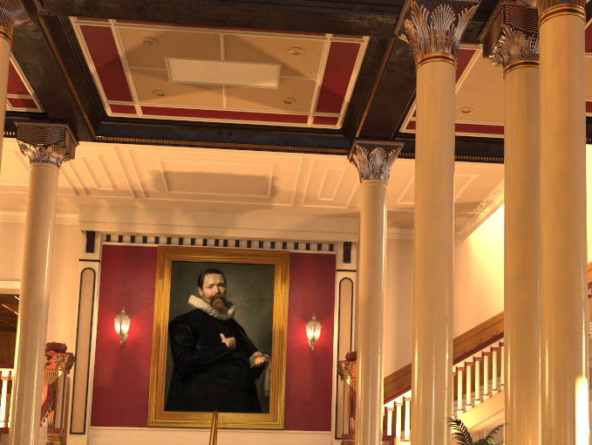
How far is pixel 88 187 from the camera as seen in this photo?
13500mm

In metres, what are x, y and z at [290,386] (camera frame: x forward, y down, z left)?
(14.13, 3.09, 0.07)

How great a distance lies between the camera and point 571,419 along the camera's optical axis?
5.42m

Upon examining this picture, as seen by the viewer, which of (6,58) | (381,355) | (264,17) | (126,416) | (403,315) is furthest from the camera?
(403,315)

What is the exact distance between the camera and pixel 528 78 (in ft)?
23.4

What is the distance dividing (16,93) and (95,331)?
18.2ft

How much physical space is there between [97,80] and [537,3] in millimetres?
5219

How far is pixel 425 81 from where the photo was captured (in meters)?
7.09

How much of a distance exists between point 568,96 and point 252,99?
182 inches

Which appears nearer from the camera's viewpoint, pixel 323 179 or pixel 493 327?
pixel 323 179

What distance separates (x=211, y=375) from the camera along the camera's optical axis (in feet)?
46.1

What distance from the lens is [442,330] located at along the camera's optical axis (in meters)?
6.39

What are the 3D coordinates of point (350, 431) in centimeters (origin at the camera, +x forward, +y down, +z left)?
(1042, 294, -81)

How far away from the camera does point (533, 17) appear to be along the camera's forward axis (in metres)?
7.15

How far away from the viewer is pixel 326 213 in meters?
14.6

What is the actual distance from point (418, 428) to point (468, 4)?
376 cm

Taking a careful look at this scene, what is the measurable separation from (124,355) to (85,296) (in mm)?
1334

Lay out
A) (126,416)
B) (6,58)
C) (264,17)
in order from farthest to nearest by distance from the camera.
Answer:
(126,416)
(264,17)
(6,58)

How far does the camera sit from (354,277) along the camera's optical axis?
48.4 feet

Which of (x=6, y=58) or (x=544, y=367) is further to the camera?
(x=6, y=58)

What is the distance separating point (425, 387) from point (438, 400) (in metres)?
0.15

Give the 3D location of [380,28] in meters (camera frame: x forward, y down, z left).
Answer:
(7.71, -1.82, -0.79)

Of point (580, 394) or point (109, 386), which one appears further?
point (109, 386)
